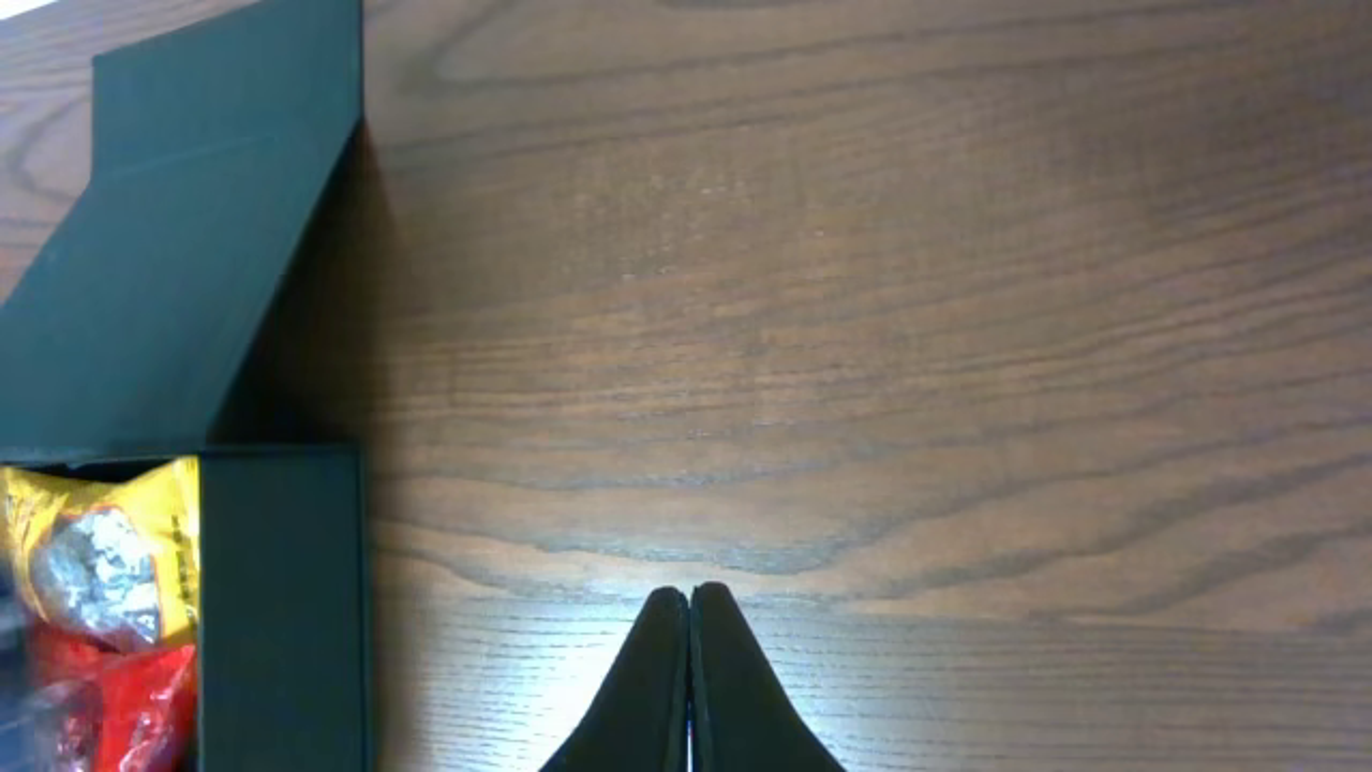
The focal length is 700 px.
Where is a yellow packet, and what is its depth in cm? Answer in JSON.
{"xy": [101, 539], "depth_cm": 30.3}
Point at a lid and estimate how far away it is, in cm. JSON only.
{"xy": [226, 110], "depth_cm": 37.1}
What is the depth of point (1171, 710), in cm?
22.1
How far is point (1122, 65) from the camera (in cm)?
23.7
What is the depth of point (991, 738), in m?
0.237
